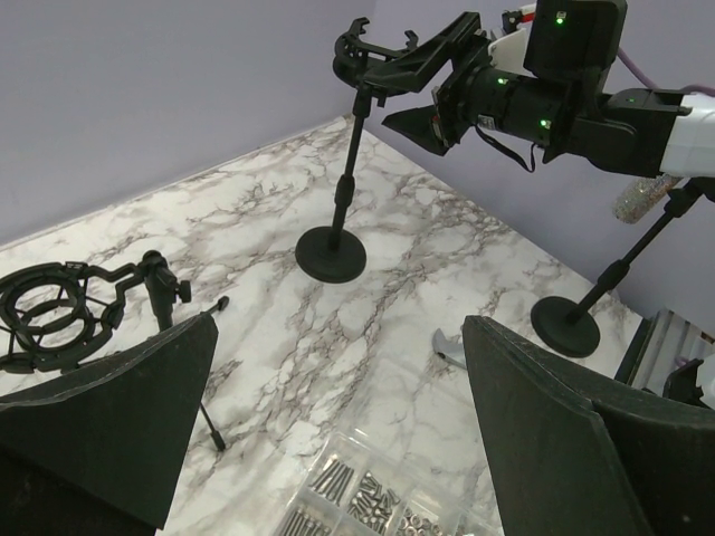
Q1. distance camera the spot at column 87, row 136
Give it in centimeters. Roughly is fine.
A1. 57 centimeters, roughly.

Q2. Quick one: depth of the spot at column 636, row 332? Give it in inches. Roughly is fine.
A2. Roughly 28 inches from the viewpoint.

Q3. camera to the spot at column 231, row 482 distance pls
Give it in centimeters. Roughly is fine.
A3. About 44 centimeters.

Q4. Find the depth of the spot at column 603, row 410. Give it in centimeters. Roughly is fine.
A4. Roughly 7 centimeters.

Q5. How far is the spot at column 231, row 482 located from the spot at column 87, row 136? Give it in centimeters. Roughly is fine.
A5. It comes to 47 centimeters.

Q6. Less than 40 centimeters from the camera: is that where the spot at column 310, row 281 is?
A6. No

